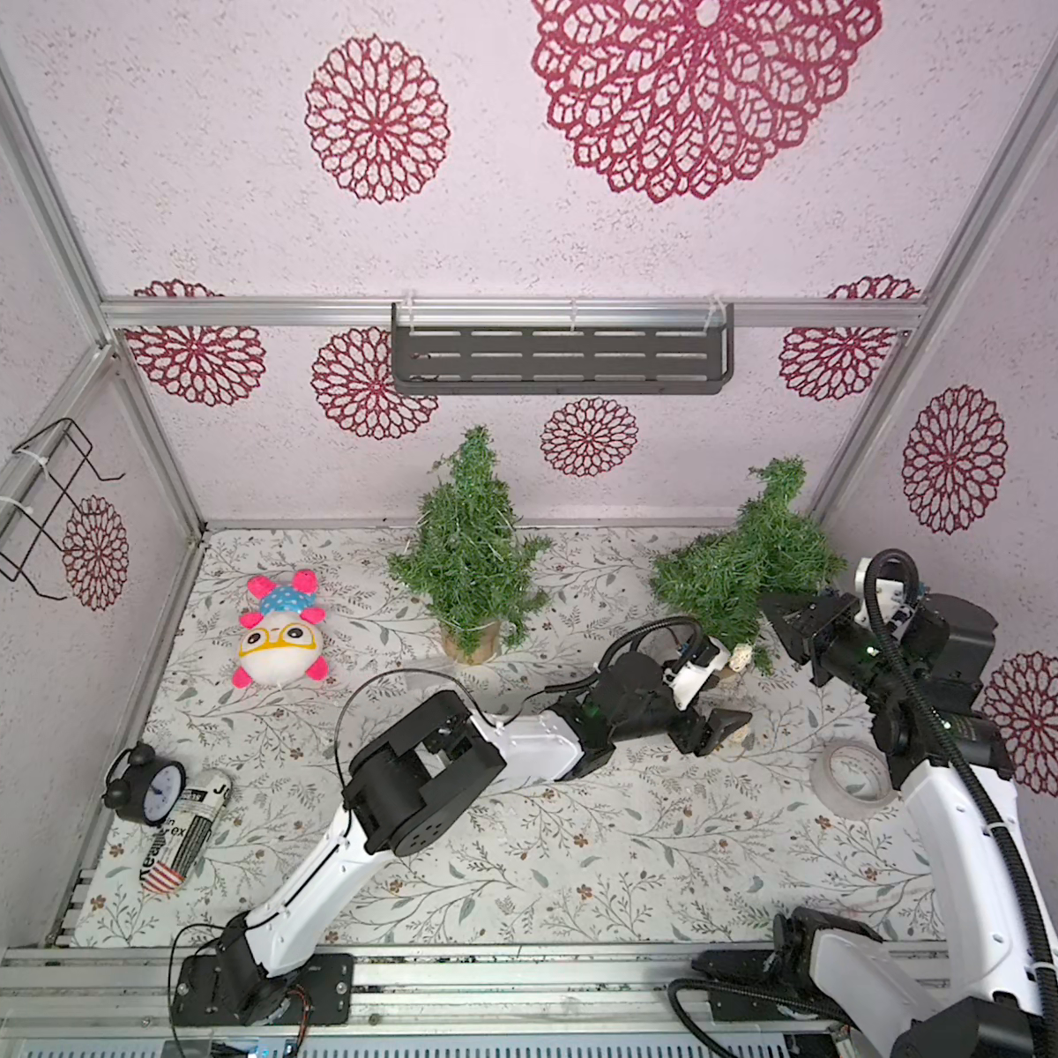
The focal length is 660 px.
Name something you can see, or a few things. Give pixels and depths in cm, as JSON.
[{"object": "black alarm clock", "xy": [130, 773], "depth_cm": 84.4}]
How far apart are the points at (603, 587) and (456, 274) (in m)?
0.555
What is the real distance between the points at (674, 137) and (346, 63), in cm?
39.3
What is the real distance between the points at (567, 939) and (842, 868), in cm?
37.1
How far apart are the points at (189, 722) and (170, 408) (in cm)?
51.4
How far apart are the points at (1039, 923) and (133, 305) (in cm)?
117.3
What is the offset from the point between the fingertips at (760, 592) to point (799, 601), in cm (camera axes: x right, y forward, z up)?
2.8, -3.3, -1.0
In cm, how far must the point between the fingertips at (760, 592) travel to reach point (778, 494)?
12.1
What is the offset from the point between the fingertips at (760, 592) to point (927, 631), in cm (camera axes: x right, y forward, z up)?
6.9, -17.9, -3.3
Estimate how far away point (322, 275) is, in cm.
92.4
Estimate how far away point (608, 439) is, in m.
1.154
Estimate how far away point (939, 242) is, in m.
0.892
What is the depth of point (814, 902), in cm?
82.0
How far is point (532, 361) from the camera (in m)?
0.950
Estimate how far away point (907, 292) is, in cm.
95.0
